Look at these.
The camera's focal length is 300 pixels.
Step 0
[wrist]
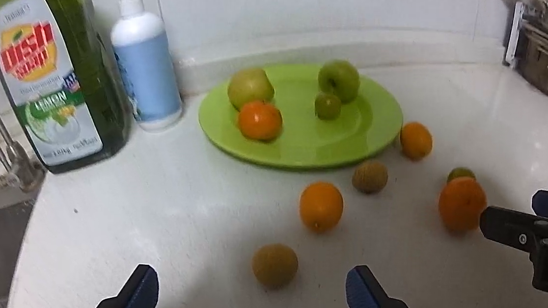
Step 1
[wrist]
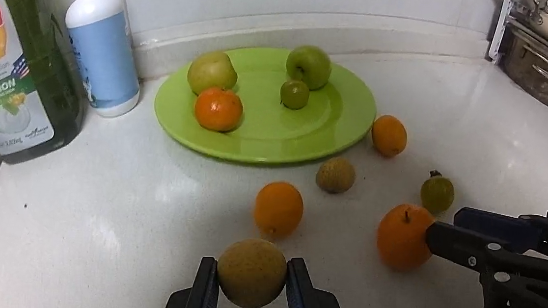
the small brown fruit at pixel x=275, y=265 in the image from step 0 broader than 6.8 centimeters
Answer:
No.
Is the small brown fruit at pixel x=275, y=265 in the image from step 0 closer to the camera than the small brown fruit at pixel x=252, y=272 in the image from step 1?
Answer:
No.
